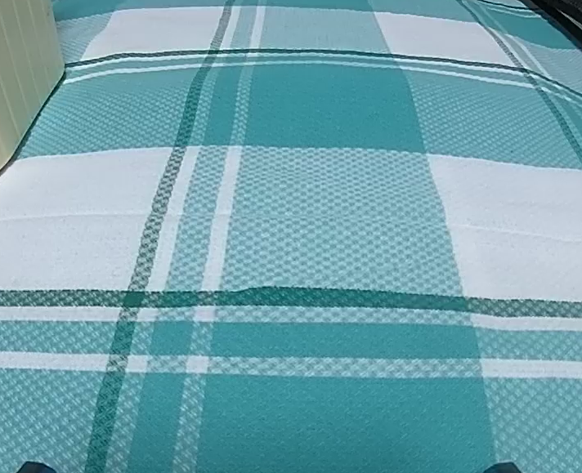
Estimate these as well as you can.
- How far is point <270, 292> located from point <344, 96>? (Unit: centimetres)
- 12 cm.
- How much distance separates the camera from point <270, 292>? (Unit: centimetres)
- 14 cm.
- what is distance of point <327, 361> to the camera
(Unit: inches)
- 5 in.
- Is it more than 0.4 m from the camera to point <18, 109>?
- Nope.
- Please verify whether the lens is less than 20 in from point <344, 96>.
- Yep.
